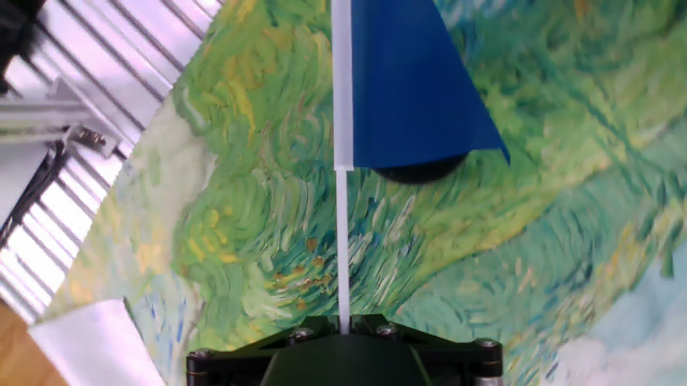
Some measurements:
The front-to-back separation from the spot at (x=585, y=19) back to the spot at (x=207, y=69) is 85 millimetres.
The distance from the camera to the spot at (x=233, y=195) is 496 millimetres.
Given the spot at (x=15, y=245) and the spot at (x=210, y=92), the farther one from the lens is the spot at (x=15, y=245).
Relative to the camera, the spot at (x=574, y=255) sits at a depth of 428 millimetres.
